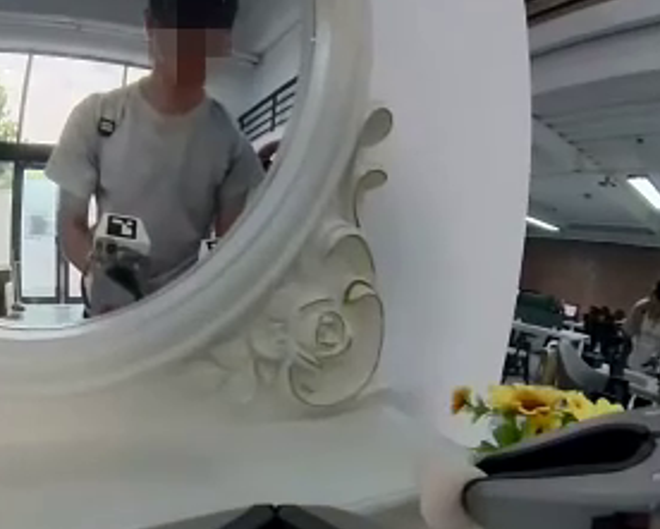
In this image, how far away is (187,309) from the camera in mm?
261

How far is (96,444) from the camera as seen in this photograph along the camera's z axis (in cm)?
23.1

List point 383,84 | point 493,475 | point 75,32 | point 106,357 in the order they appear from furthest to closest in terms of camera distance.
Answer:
1. point 75,32
2. point 383,84
3. point 106,357
4. point 493,475

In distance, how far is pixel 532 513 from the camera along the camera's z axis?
124mm

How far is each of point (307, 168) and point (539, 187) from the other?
4.795 m

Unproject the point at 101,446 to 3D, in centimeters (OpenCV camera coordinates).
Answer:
(-18.5, 14.5, 23.1)

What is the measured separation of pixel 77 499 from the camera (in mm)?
164

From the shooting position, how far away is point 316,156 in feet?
1.047

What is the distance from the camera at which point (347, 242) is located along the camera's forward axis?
349mm

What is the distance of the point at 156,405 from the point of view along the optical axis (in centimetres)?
26.2

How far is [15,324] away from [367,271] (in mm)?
322

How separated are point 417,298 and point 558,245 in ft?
17.202

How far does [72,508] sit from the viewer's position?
0.155m

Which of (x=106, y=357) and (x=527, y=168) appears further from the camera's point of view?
(x=527, y=168)

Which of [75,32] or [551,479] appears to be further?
[75,32]

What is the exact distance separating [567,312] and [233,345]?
5.337m

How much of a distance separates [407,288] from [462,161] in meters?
0.198

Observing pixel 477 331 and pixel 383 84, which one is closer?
pixel 383 84

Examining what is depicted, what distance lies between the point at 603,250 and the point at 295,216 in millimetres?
5295

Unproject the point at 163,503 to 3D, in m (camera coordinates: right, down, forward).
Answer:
(-0.105, 0.153, 0.183)

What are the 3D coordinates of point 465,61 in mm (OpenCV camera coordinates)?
(195, -291, 493)

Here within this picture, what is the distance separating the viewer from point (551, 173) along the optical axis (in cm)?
411.2

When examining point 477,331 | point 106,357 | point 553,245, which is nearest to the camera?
point 106,357
